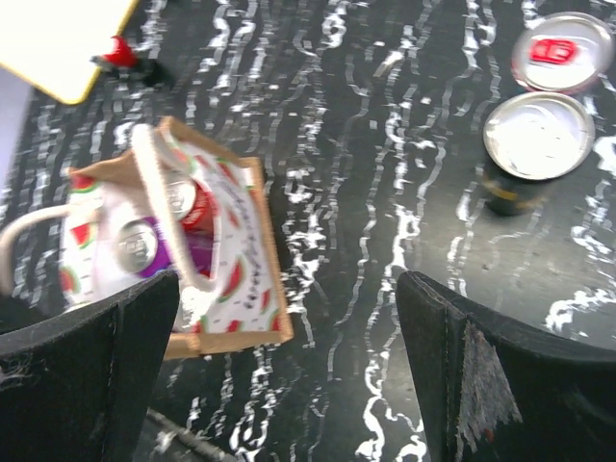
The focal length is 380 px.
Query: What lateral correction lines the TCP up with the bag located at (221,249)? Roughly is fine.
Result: It's 63 mm left.
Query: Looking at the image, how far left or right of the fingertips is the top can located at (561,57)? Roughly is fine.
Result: Looks like 169 mm right.
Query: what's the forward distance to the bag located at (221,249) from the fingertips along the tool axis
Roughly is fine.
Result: 111 mm ahead.
